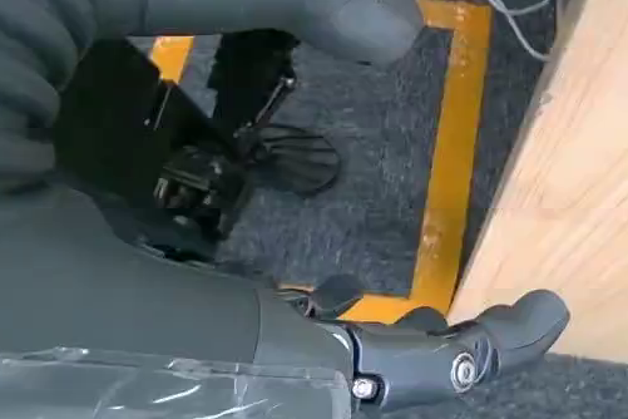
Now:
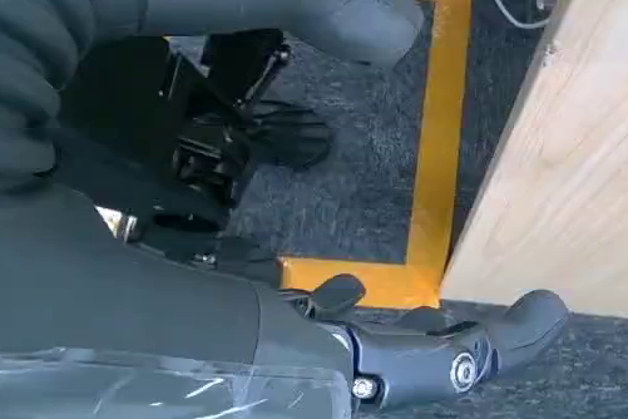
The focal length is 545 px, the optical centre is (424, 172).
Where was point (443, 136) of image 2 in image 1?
[455, 166]
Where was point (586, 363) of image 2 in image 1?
[595, 412]
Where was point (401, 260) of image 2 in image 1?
[406, 293]
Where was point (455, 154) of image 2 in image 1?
[467, 186]
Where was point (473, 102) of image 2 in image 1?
[487, 133]
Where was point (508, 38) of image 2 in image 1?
[526, 70]
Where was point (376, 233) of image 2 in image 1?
[382, 265]
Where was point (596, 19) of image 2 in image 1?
[594, 68]
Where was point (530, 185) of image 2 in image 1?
[531, 233]
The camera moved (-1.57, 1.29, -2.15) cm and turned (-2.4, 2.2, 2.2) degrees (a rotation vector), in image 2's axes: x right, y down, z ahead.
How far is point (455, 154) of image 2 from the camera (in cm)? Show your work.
In image 1: (467, 186)
Lens distortion: small
With the camera's turn undone = (467, 186) rotated by (2.4, -2.2, -2.2) degrees = (446, 162)
Parallax in x = 446 - 455 = -9 px, too small to triangulate
Depth ≈ 86.6 cm
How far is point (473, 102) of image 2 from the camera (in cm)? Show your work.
In image 1: (487, 133)
Lens distortion: small
With the camera's turn undone = (487, 133) rotated by (2.4, -2.2, -2.2) degrees = (464, 108)
Parallax in x = 464 - 473 = -9 px, too small to triangulate
Depth ≈ 90.7 cm
